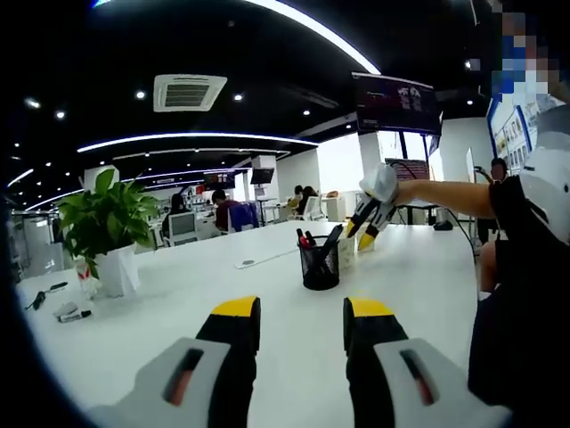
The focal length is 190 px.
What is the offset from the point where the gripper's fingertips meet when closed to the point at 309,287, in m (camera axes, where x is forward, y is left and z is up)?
(0.252, -0.028, -0.098)

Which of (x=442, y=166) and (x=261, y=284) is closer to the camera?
(x=261, y=284)

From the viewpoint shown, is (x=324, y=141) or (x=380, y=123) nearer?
(x=380, y=123)

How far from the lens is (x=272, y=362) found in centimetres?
18.4

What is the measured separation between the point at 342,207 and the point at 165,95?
442.5 centimetres

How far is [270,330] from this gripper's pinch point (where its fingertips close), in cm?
18.5

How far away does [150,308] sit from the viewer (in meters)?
0.28

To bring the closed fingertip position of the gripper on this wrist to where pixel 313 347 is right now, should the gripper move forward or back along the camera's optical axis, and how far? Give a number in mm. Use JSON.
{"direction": "forward", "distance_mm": 85}

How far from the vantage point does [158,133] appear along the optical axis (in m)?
2.74

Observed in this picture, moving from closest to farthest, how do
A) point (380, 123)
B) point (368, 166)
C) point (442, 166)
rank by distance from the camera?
point (380, 123), point (442, 166), point (368, 166)

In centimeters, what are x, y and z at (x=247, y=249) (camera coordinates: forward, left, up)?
(74.3, 20.6, -13.2)

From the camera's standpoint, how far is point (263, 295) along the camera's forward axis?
365 millimetres

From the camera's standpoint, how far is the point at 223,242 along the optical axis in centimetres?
90.4

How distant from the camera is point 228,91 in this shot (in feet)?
8.10

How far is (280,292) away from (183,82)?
250.3 cm

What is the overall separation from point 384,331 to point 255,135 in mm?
4860

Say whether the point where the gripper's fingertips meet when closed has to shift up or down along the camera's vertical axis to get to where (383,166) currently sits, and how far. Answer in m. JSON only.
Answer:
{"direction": "up", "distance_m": 0.155}

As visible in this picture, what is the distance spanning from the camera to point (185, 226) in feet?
7.76

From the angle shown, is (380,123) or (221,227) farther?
(221,227)

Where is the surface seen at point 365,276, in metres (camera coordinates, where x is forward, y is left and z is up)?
(0.398, -0.157, -0.138)

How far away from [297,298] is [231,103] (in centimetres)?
365.2

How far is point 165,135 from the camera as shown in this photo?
287.3 centimetres

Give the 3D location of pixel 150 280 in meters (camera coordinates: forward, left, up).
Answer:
(0.427, 0.457, -0.198)

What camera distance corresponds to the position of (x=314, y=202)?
11.933 feet

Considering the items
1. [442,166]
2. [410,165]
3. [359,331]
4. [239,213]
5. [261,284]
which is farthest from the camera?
[442,166]

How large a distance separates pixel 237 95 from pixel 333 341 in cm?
352.9

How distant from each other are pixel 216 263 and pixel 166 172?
6.33m
